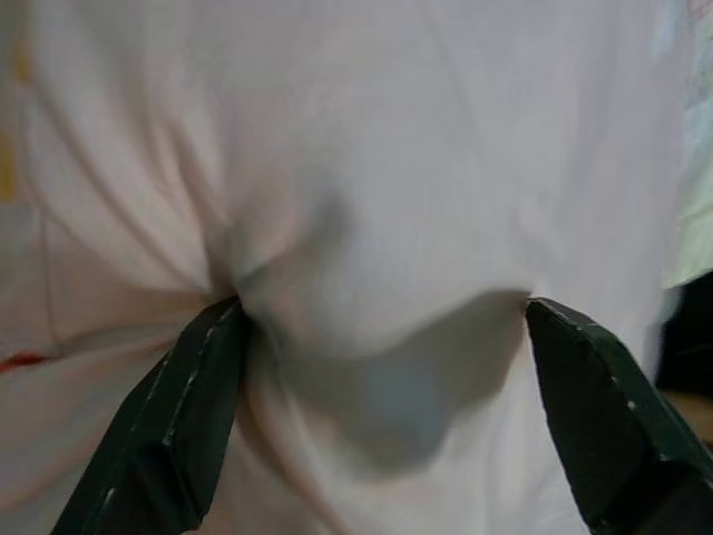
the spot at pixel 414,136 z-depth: 9 cm
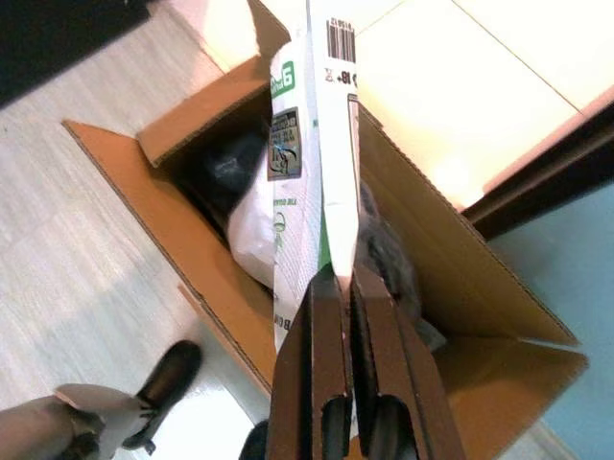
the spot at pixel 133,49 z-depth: 83 cm
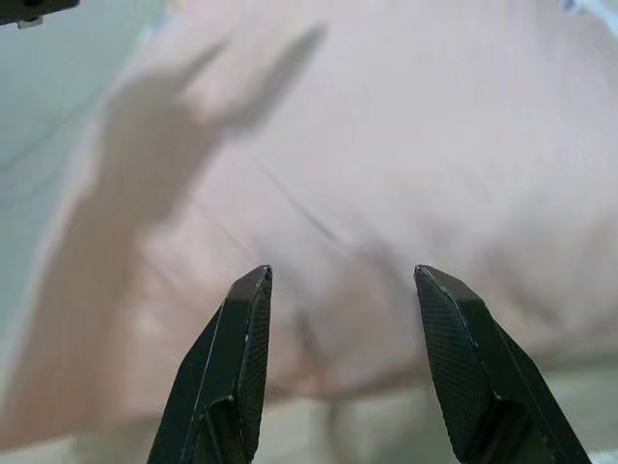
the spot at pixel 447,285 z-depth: 10 cm
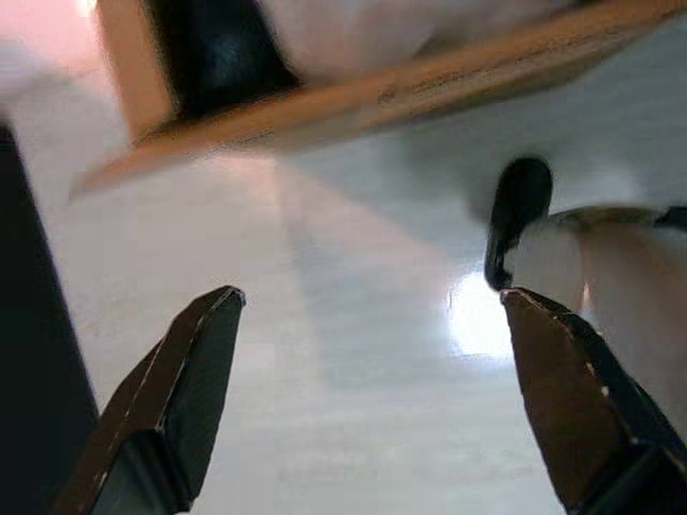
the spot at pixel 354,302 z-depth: 69 cm
